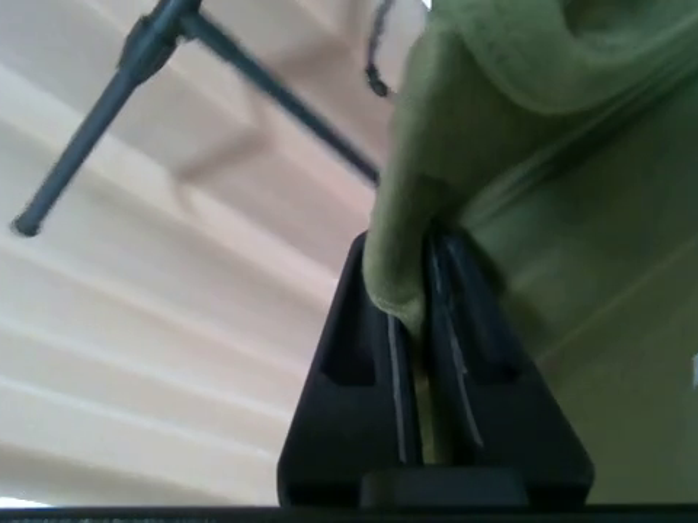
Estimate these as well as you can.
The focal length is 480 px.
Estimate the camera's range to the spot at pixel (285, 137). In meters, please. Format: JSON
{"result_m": 0.710}

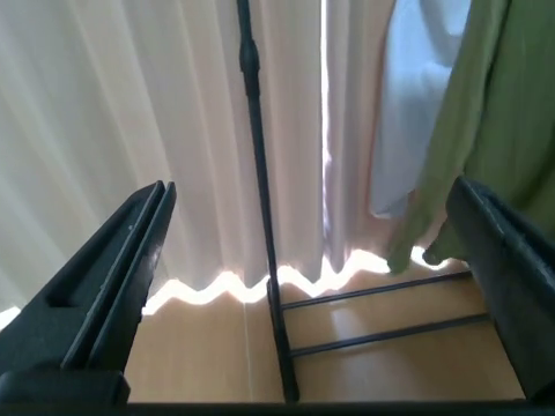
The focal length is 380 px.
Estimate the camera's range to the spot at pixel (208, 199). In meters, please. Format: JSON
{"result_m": 1.082}

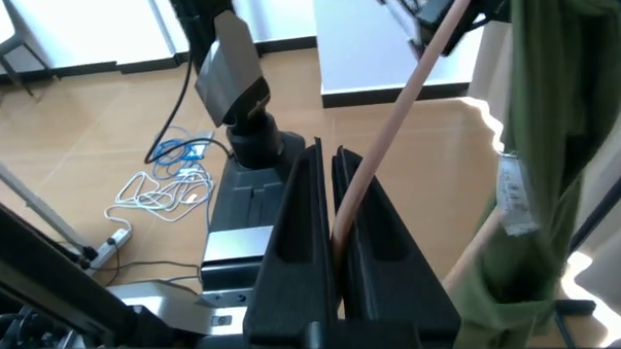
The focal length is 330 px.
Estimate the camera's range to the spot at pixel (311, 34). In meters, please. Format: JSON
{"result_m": 2.484}

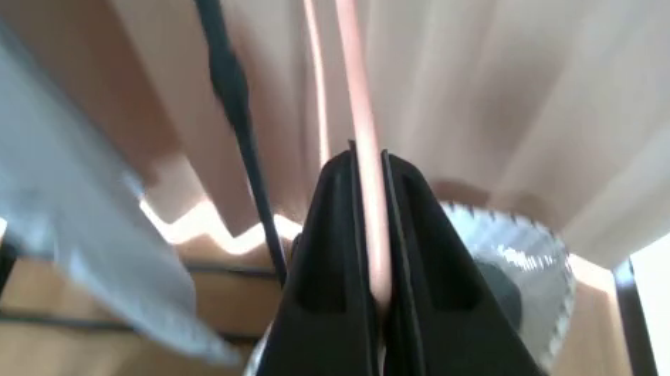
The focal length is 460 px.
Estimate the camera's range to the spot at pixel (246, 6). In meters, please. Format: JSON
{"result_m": 0.558}

